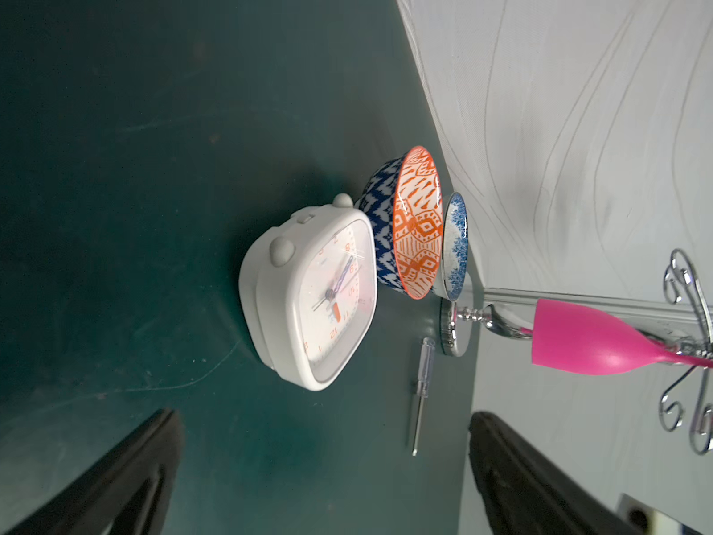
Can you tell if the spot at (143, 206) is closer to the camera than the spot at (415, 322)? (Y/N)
Y
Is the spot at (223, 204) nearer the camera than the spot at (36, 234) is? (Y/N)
N
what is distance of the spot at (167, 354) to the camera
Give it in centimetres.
12.9
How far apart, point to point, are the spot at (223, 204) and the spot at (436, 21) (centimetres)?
36.7
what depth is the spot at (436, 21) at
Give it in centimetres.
36.6
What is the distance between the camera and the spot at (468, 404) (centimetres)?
73.8
